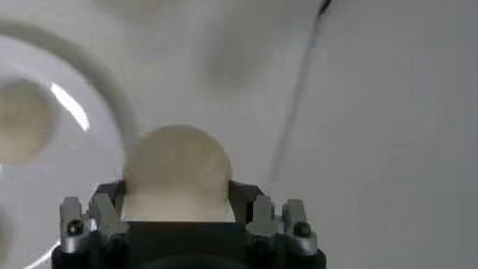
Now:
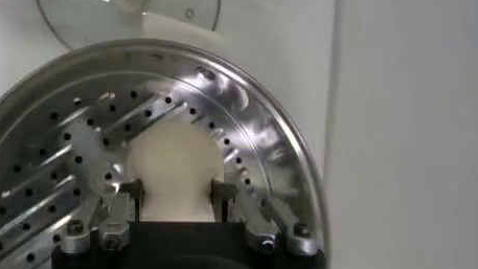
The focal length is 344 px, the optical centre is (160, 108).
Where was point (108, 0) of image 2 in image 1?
out of view
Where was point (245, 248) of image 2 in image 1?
on the gripper
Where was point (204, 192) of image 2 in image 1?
moved
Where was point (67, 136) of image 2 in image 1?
out of view
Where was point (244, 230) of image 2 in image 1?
on the gripper
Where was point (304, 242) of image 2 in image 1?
on the gripper
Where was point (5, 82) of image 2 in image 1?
out of view
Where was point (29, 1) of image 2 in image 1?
out of view
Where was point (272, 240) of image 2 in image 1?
on the gripper
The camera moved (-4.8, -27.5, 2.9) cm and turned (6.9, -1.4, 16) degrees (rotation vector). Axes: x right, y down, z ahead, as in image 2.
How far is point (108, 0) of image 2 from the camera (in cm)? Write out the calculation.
Match in image 1: out of view, so can't triangulate
Estimated depth ≈ 49.2 cm
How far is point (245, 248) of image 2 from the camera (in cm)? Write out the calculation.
Match in image 1: it moves with the camera, so can't triangulate
Estimated depth ≈ 14.6 cm
